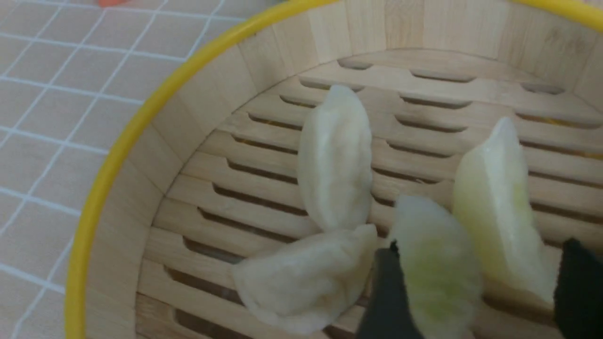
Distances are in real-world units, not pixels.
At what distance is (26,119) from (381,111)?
27.2 centimetres

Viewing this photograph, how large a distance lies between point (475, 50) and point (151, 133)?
170mm

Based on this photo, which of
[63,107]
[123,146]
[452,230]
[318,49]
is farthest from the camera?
[63,107]

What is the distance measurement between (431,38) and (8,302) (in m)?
0.28

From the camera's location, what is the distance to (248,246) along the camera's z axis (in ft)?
0.66

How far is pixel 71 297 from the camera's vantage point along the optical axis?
0.550 feet

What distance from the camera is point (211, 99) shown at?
0.761ft

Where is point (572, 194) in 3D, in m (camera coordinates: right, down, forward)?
(0.110, 0.007, 0.181)

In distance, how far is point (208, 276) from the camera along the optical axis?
0.642 ft

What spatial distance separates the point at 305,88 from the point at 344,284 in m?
0.12

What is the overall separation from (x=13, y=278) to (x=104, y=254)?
11.2cm

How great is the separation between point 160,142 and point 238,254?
0.07 meters

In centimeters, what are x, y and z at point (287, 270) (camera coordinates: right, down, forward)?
(-0.9, 3.6, 16.5)

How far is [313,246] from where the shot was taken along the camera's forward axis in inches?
6.59

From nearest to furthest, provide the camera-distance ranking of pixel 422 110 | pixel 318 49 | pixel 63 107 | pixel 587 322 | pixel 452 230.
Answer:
pixel 587 322
pixel 452 230
pixel 422 110
pixel 318 49
pixel 63 107

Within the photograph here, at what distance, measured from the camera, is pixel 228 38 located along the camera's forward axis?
0.743ft

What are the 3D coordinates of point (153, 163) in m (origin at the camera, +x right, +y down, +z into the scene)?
(-0.077, -0.007, 0.210)

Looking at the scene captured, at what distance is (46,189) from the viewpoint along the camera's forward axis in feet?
0.93

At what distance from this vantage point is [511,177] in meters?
0.16

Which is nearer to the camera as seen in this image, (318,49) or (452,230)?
(452,230)

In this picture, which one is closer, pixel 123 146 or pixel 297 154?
pixel 123 146

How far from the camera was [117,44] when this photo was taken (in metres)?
0.35

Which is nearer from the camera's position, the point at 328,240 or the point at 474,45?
the point at 328,240
